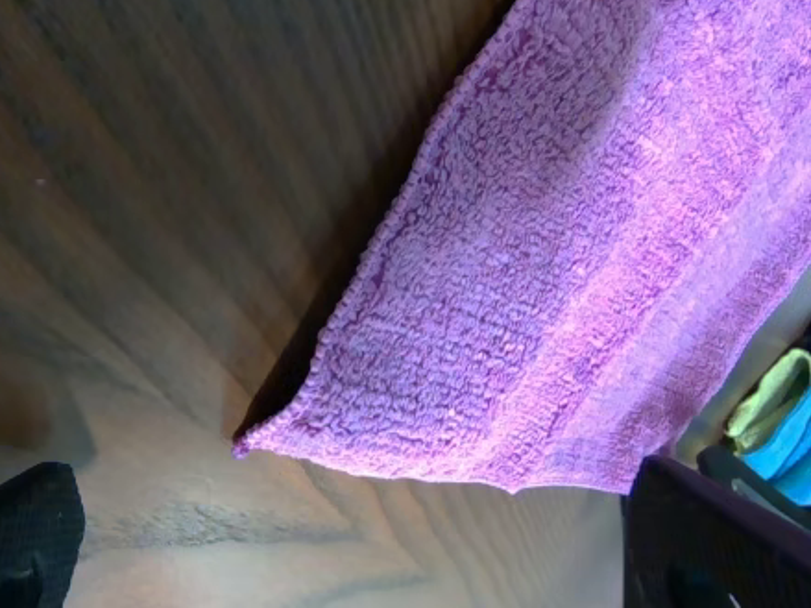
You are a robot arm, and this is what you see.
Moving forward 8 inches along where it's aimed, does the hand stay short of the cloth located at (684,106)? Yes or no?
no
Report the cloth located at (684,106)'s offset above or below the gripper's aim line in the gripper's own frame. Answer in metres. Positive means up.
+0.043
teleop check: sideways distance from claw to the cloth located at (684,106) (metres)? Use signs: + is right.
+0.092
